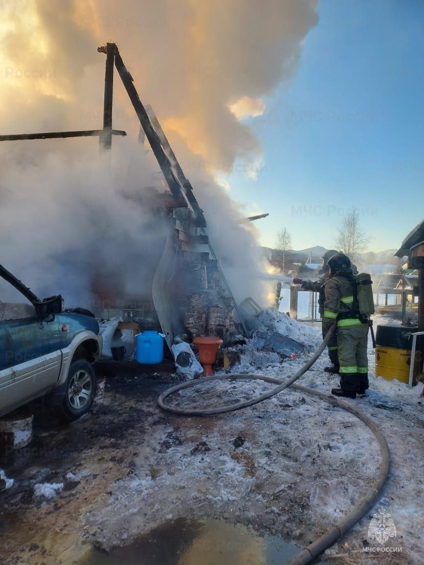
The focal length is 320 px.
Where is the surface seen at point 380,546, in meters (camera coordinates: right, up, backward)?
(1.10, -1.72, -2.08)

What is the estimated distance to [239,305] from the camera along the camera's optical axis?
30.5 ft

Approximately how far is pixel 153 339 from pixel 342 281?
3.59 m

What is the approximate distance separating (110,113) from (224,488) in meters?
8.51

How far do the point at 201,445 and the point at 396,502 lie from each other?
5.93 ft

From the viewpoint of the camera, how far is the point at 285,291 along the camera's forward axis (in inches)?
1374

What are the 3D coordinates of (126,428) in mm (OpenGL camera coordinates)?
(-1035, -1782, -3875)

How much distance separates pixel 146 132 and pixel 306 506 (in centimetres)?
876

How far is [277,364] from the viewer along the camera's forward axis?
6.76 m

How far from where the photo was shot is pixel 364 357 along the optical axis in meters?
5.04

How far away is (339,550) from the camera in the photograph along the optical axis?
206cm

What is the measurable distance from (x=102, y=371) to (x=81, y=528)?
13.9ft

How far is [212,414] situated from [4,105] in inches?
435

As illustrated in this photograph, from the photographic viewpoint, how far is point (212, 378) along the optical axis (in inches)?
222

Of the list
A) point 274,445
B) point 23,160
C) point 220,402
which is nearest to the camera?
point 274,445

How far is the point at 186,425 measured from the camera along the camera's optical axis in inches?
154

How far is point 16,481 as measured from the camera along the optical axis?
282cm

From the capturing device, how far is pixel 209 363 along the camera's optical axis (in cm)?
616

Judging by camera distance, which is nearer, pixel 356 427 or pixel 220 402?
pixel 356 427

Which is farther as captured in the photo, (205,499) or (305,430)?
(305,430)

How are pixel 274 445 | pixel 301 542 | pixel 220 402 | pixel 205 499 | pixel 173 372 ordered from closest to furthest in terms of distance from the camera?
pixel 301 542
pixel 205 499
pixel 274 445
pixel 220 402
pixel 173 372

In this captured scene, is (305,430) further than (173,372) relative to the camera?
No

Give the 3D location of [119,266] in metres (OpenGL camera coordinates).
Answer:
(-2.39, 0.41, -8.20)
